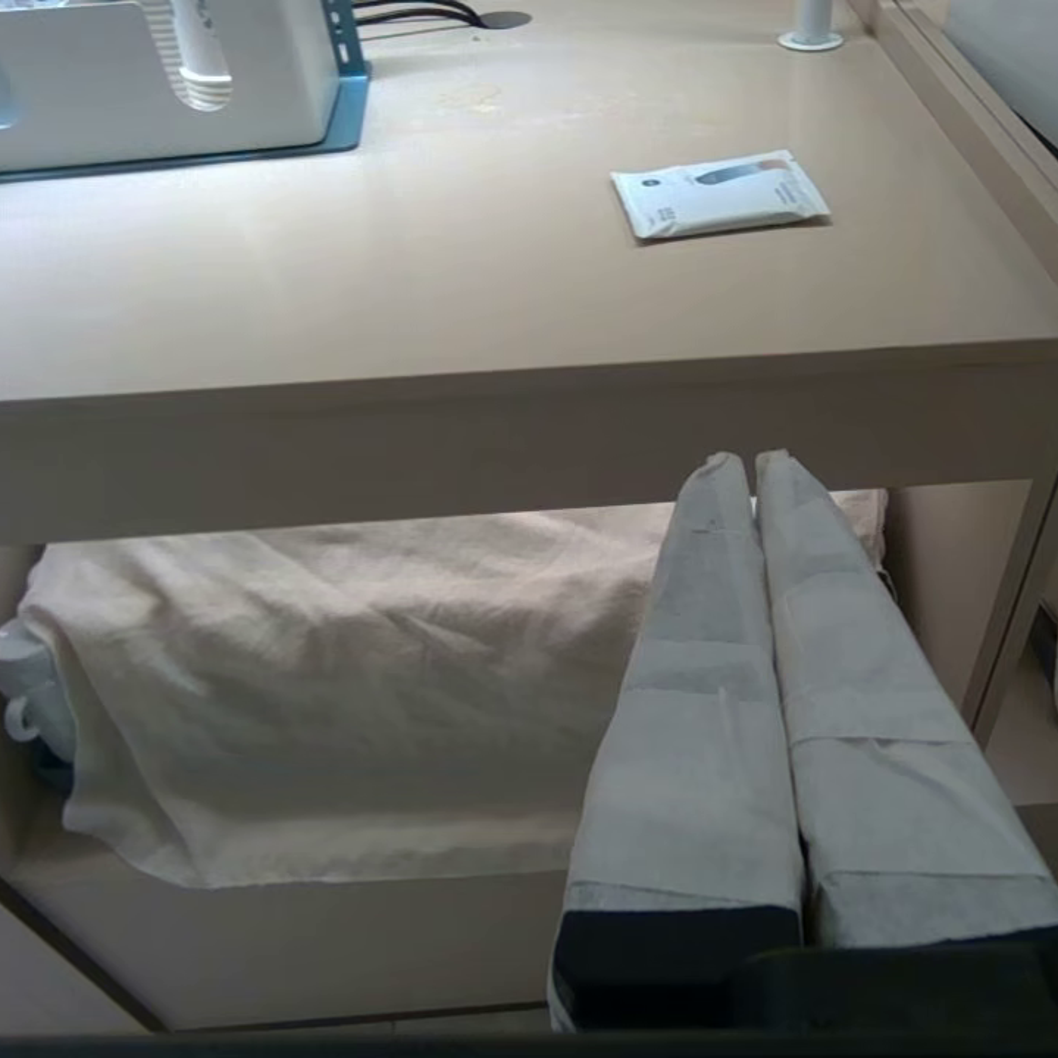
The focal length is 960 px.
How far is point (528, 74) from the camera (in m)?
0.814
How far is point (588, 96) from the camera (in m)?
0.768
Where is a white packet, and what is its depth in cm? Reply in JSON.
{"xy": [744, 193], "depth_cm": 61.2}
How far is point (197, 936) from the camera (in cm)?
92.1
